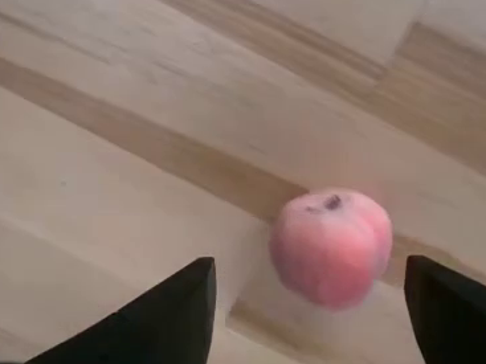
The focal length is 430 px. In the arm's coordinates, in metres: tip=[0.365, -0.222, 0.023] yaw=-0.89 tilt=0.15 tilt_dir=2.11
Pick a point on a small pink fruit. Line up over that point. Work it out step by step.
Small pink fruit: pixel (330, 238)
Going straight down, the gripper lands at: (317, 271)
Error right in the picture ≈ 0.003 m
Error up in the picture ≈ 0.009 m
Picture right, in the arm's axes = (cos(yaw), sin(yaw)) = (cos(-0.89), sin(-0.89)) = (0.629, -0.777)
Picture up, in the arm's axes = (-sin(yaw), cos(yaw)) = (0.777, 0.629)
Move = error right * picture right + error up * picture up = 0.003 * (0.629, -0.777) + 0.009 * (0.777, 0.629) = (0.009, 0.003) m
Goal = tip + move = (0.365, -0.222) + (0.009, 0.003) = (0.374, -0.219) m
Length of the move = sqrt(0.009^2 + 0.003^2) = 0.009 m
Already lined up (within 0.02 m)? 0.009 < 0.02, so yes
